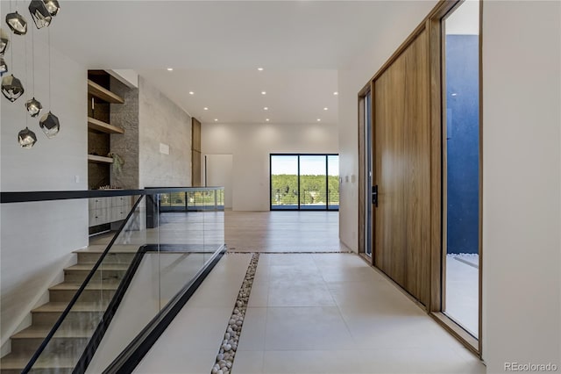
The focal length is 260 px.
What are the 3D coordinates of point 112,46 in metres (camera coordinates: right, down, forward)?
(-2.38, -1.99, 3.75)

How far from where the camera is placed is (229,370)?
5.55ft

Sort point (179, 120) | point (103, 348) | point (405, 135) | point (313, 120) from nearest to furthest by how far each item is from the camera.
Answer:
point (103, 348)
point (405, 135)
point (179, 120)
point (313, 120)

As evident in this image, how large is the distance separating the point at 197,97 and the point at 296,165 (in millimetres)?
5462

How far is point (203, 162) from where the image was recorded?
12.1 metres

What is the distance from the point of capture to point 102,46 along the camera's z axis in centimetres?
377

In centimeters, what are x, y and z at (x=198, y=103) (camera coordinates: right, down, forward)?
(-287, -293, 926)

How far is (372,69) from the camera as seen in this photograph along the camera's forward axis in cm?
370

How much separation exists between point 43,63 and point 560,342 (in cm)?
567

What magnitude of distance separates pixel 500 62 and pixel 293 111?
9.30m

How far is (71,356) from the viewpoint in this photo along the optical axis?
6.53 feet

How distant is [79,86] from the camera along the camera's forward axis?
4.40 meters

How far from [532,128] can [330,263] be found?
10.2 feet

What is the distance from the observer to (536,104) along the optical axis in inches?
46.4

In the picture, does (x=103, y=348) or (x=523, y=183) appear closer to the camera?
(x=523, y=183)

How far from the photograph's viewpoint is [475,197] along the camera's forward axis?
13.4ft

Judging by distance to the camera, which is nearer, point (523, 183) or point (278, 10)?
point (523, 183)

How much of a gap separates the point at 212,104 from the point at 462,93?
769cm

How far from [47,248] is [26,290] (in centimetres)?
35

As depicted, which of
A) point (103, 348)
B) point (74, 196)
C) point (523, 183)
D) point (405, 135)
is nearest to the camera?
point (523, 183)

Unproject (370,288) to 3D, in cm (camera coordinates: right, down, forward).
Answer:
(101, 114, 298)

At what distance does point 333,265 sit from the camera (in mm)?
3848

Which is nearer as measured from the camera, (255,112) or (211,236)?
(211,236)
